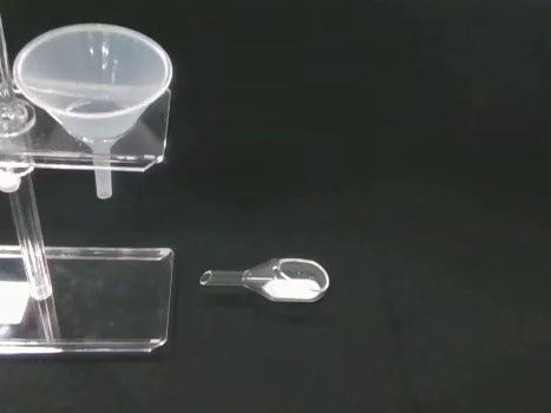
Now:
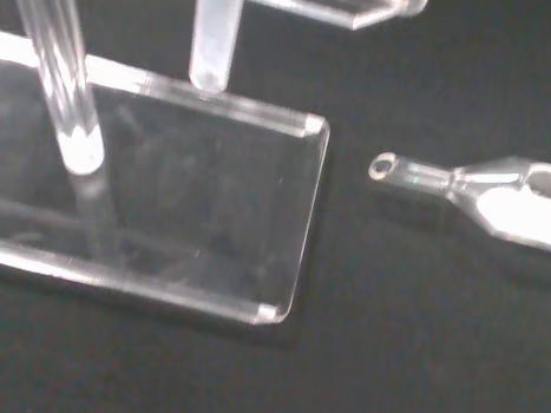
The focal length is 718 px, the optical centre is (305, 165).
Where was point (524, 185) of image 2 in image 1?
[280, 271]
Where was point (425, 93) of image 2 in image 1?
[229, 240]
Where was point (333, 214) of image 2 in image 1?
[183, 310]
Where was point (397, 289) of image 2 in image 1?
[223, 340]
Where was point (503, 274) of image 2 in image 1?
[281, 322]
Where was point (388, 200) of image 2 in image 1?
[214, 297]
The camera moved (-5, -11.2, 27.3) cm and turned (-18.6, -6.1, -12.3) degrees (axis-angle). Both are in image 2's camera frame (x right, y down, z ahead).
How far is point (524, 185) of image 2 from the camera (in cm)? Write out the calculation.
Same point in image 1: (280, 271)
Lens distortion: small
Corrected for the turn = (280, 271) rotated by (18.6, 6.1, 12.3) degrees = (360, 38)
Shift in x = 360 − 524 = -164 px
Pixels from centre = 360 − 305 = 55 px
Depth = (focal length × move right − pixels from centre × move ahead) ÷ shift = (718 × (-5) − 55 × 27.3) ÷ (-164) = (-3590 − 1501.5) ÷ (-164) = -5091.5 ÷ (-164) = 31.0 cm
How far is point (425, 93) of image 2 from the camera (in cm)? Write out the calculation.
Same point in image 1: (229, 240)
Lens distortion: small
Corrected for the turn = (229, 240) rotated by (18.6, 6.1, 12.3) degrees = (316, -4)
Shift in x = 316 − 425 = -109 px
Pixels from centre = 316 − 305 = 11 px
Depth = (focal length × move right − pixels from centre × move ahead) ÷ shift = (718 × (-5) − 11 × 27.3) ÷ (-109) = (-3590 − 300.3) ÷ (-109) = -3890.3 ÷ (-109) = 35.7 cm
